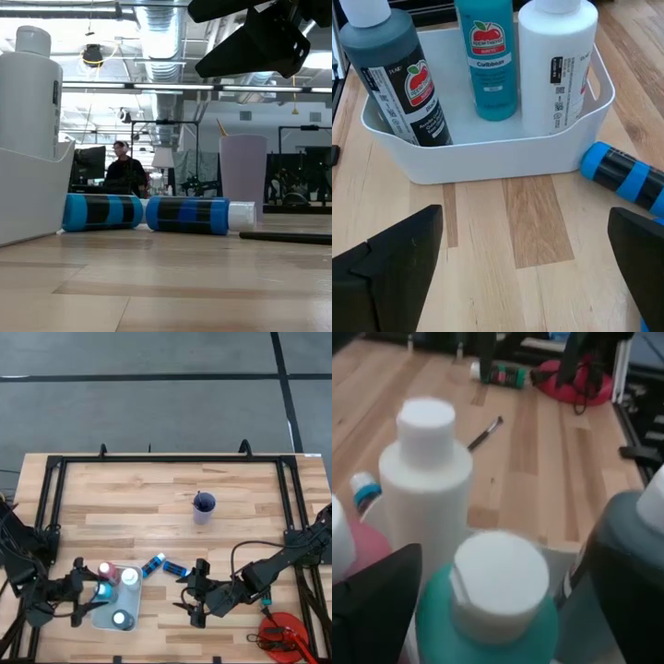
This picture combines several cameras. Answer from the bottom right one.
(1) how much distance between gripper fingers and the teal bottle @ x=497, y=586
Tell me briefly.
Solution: 3.2 cm, roughly.
